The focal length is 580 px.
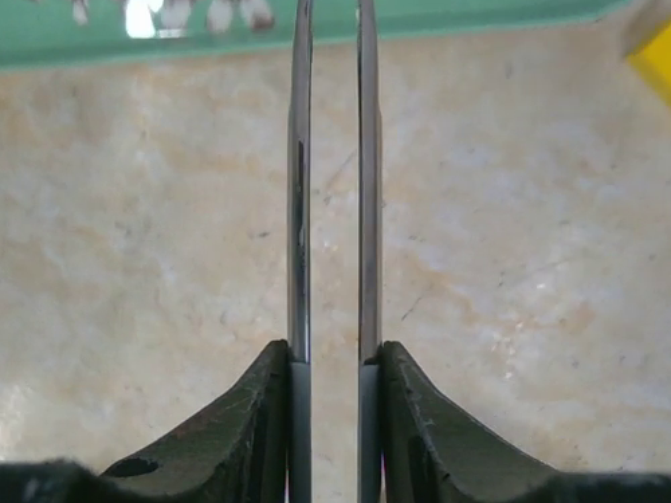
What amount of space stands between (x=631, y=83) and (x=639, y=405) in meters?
0.160

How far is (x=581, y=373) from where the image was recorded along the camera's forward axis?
291mm

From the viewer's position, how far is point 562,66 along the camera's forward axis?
264mm

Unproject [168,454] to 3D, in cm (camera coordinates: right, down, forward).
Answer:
(-2.2, 2.7, 7.8)

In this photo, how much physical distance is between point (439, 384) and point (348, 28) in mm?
184

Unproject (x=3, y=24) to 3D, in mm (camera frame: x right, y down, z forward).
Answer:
(-167, -114, 299)

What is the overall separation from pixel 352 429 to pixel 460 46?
20.6 cm

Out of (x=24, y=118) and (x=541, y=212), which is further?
(x=24, y=118)

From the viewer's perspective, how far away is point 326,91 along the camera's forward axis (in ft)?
0.931

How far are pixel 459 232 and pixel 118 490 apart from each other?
0.260 m

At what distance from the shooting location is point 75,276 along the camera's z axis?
328 mm

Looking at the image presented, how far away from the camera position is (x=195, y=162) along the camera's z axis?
11.90 inches

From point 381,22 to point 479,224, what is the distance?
106 millimetres

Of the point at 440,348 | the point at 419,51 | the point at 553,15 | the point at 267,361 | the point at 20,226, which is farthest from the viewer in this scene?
the point at 20,226

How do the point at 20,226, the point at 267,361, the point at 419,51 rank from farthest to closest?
the point at 20,226 → the point at 419,51 → the point at 267,361

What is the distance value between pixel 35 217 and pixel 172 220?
8.0cm

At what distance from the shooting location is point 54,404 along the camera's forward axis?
34.8cm

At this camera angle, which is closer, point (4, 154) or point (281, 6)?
point (281, 6)

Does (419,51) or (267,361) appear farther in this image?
(419,51)

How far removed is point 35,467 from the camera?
3.4cm

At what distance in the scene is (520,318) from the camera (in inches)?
11.45

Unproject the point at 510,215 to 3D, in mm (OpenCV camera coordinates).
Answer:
(86, -18, 281)

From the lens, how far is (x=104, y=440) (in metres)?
0.348
